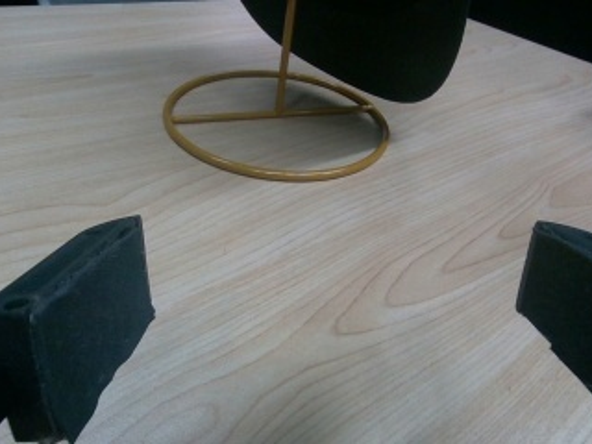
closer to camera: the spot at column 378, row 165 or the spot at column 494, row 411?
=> the spot at column 494, row 411
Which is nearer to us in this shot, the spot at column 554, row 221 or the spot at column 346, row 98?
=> the spot at column 554, row 221
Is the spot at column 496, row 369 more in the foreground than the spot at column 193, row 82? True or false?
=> true
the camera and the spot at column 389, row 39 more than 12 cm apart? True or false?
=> true
